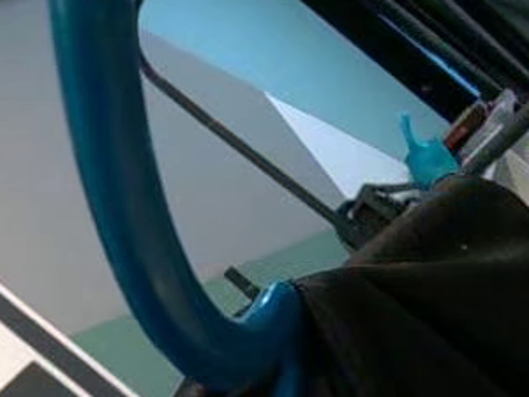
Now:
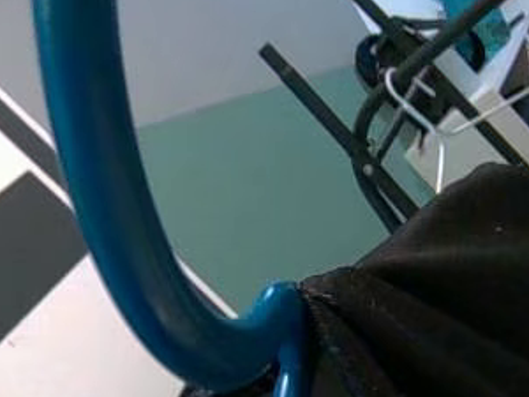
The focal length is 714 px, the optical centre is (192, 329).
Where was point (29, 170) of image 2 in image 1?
[33, 360]
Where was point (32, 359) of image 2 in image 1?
out of view
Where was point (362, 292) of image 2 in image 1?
on the gripper
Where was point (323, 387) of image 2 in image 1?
on the gripper
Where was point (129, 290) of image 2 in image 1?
on the gripper
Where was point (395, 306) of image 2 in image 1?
on the gripper
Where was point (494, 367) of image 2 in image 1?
on the gripper
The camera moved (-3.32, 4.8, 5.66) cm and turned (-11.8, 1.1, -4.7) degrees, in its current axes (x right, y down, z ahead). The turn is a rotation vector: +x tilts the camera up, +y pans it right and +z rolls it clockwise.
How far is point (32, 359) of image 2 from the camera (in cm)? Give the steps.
In image 1: out of view, so can't triangulate
Depth: about 127.5 cm
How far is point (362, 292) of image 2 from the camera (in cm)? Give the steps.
In image 1: it moves with the camera, so can't triangulate
Depth: about 11.5 cm
